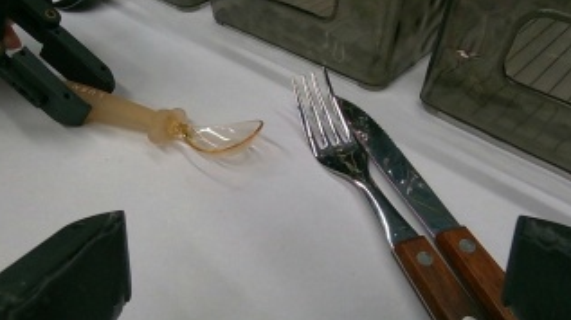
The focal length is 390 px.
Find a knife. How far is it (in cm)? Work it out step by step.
Pixel: (472, 263)
Opposite edges: (441, 253), (470, 231)
Size in pixels = √((470 - 441)² + (253 - 231)²) = 36 px
Actual size ≈ 1.4 cm
Depth = focal length × actual size / size in pixels = 390 × 1.4 / 36 = 15.2 cm
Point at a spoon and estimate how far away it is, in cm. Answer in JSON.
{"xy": [164, 123], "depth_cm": 19.7}
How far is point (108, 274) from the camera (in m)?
0.074
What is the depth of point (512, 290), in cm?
8.2
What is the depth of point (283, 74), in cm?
23.9
